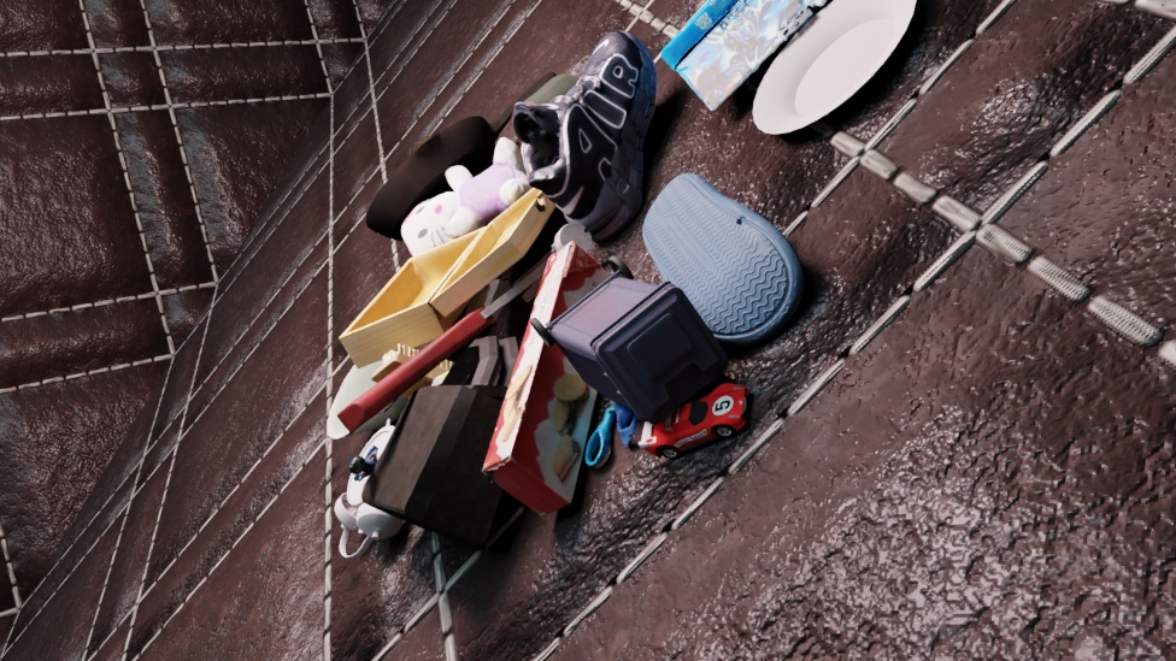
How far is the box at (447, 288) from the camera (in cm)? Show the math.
Opposite edges: (354, 363), (538, 190)
Actual size across the view ≈ 29.5 cm
Size in the image = √((538 − 354)² + (363 − 190)²) = 253 px
Focal length ≈ 1110 px
Depth = focal length × actual size / size in the image = 1110 × 29.5 / 253 = 129.4 cm
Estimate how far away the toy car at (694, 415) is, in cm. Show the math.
Opposite edges: (640, 447), (749, 391)
Actual size across the view ≈ 9.3 cm
Size in the image = √((749 − 640)² + (447 − 391)²) = 123 px
Depth = focal length × actual size / size in the image = 1110 × 9.3 / 123 = 83.9 cm
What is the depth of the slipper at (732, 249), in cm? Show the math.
Opposite edges: (661, 190), (785, 324)
Actual size across the view ≈ 15.0 cm
Size in the image = √((785 − 661)² + (324 − 190)²) = 183 px
Depth = focal length × actual size / size in the image = 1110 × 15.0 / 183 = 91.0 cm
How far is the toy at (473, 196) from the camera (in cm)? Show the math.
Opposite edges: (401, 236), (525, 161)
Actual size across the view ≈ 19.4 cm
Size in the image = √((525 − 401)² + (236 − 161)²) = 145 px
Depth = focal length × actual size / size in the image = 1110 × 19.4 / 145 = 148.5 cm
